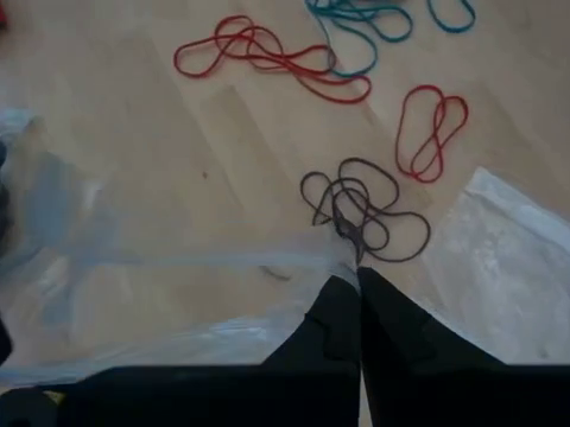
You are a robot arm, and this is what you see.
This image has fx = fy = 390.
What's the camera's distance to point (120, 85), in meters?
0.353
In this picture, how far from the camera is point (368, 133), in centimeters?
30.1
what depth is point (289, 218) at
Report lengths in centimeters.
30.4
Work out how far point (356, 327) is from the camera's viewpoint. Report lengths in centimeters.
6.9
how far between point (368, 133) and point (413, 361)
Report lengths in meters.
0.262
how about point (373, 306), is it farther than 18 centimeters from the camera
no
